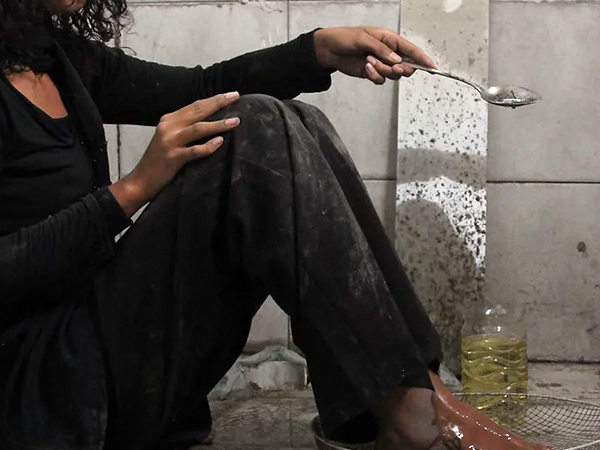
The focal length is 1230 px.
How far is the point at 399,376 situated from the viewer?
1.89m

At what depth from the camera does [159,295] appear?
195 cm

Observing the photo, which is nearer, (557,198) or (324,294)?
(324,294)

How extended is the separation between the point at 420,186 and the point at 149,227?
1.13 meters

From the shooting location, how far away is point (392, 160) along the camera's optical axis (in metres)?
3.02

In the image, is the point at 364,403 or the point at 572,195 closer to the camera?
the point at 364,403

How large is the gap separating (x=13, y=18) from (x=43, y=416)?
0.66 meters

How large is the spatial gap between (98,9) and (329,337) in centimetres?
87

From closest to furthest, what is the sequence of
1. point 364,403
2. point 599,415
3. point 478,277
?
1. point 364,403
2. point 599,415
3. point 478,277

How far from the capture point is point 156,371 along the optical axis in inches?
77.4

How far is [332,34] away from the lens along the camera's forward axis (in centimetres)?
230

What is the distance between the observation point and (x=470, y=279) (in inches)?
115

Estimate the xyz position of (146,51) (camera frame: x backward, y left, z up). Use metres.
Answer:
(-3.11, 0.39, 0.44)

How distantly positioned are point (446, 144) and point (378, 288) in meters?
1.09

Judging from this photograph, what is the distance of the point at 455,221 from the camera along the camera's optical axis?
292cm

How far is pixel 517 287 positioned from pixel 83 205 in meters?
1.38

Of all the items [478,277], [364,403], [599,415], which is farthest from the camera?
[478,277]

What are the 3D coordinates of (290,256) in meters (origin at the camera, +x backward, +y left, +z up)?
(-1.88, 0.02, -0.05)

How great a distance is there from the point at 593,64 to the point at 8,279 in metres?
1.60

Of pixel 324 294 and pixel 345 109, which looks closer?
pixel 324 294

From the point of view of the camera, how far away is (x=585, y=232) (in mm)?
2959

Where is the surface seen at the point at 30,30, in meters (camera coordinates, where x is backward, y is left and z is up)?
(-2.10, 0.46, 0.33)

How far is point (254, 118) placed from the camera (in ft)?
6.33
